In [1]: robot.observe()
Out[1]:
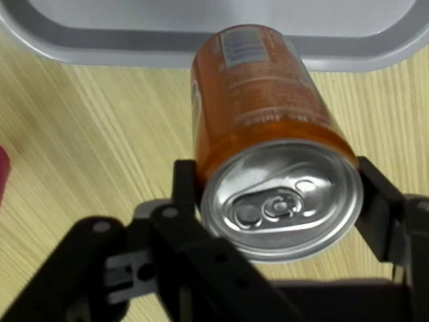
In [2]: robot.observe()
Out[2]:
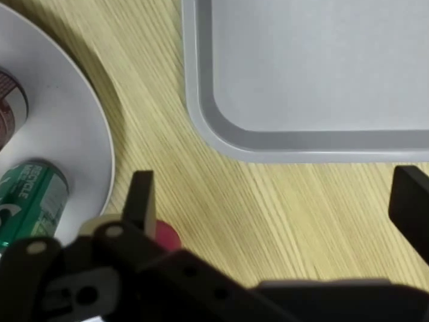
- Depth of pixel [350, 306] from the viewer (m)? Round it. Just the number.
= 0.09
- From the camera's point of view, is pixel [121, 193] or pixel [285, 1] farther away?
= pixel [121, 193]
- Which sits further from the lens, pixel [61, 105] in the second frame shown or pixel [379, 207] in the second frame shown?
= pixel [379, 207] in the second frame shown
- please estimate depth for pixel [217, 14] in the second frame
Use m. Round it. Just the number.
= 0.30
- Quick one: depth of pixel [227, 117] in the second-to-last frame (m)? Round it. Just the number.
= 0.15
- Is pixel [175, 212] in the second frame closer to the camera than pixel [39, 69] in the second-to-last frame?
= no
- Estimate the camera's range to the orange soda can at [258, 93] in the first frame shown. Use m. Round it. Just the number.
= 0.16
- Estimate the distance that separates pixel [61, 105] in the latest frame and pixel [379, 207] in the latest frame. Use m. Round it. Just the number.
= 0.28
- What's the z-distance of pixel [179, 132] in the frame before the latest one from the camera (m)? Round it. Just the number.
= 0.36
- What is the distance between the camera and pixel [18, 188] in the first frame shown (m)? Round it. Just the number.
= 0.38
